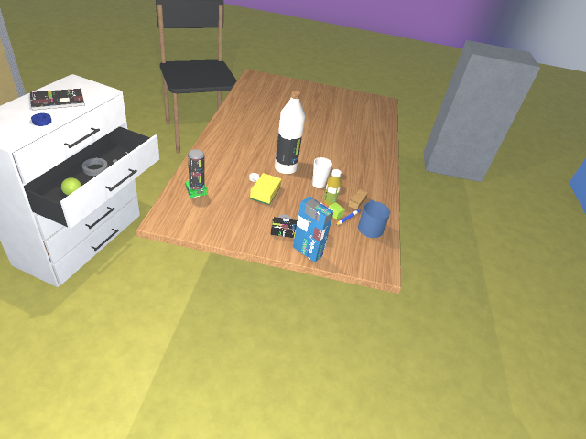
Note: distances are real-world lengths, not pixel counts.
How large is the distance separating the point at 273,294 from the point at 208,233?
33.32 inches

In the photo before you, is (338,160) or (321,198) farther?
(338,160)

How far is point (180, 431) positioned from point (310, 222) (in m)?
0.97

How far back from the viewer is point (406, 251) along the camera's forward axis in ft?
8.17

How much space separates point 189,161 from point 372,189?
0.69 m

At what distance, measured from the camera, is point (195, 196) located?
1493 millimetres

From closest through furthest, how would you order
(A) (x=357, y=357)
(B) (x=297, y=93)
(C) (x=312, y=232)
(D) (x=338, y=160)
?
(C) (x=312, y=232) < (B) (x=297, y=93) < (D) (x=338, y=160) < (A) (x=357, y=357)

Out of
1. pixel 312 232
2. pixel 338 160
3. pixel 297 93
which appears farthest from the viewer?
pixel 338 160

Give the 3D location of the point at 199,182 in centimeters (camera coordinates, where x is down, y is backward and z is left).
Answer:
(-12.5, -146.5, 31.6)

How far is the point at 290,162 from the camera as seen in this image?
1633 mm

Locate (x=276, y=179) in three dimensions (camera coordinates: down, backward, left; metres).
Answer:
(-0.143, -1.561, 0.061)

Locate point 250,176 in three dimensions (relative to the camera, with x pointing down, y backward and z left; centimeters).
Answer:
(-15.6, -159.8, 15.6)

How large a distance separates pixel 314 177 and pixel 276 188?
0.15m

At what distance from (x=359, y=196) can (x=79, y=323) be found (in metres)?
1.32

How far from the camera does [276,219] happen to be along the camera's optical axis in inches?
55.38

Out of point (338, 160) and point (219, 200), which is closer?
point (219, 200)

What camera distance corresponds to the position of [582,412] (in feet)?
6.14

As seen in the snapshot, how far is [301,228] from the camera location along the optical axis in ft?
4.28

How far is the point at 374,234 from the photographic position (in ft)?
4.74

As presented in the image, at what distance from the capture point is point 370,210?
4.882ft

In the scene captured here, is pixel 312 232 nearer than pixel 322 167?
Yes

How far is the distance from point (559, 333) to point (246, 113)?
1883 mm

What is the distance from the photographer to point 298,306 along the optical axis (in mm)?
2100
